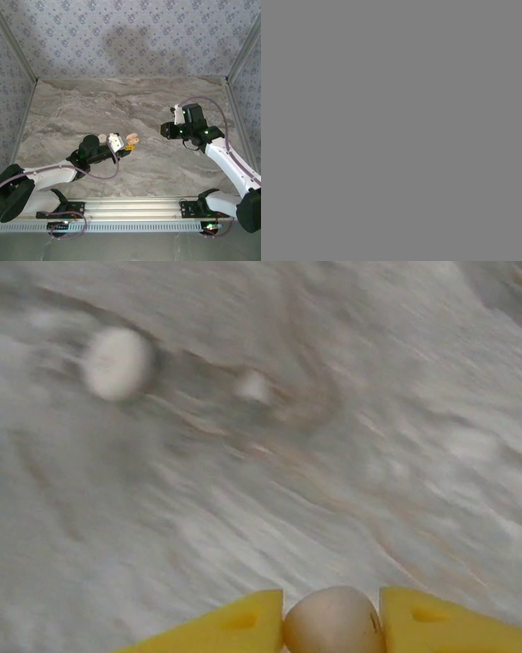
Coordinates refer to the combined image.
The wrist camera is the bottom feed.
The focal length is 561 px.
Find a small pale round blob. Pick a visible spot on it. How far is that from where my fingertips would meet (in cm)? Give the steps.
Where the fingertips would meet: at (335, 618), depth ≈ 9.3 cm
Small pale round blob: at (116, 363), depth ≈ 36.3 cm
Ahead = object depth − fingertip depth = 36.3 − 9.3 = 27.0 cm
Right of the fingertips ≈ -14.0 cm
Down from the fingertips ≈ -6.3 cm
Distance = √(ahead² + right² + down²) = √(27.0² + (-14.0)² + (-6.3)²) = 31.1 cm
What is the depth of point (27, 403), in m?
0.432
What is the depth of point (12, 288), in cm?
47.8
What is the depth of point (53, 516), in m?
0.390
